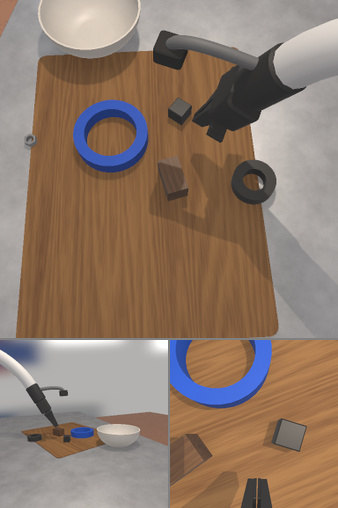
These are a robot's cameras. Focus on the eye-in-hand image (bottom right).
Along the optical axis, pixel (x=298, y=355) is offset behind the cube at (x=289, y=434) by 0.030 metres.
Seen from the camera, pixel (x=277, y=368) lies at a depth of 0.186 metres.
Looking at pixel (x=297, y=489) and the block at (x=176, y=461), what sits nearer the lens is the block at (x=176, y=461).
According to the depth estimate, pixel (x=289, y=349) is 0.187 metres from the camera.
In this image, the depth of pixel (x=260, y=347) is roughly 0.163 metres.
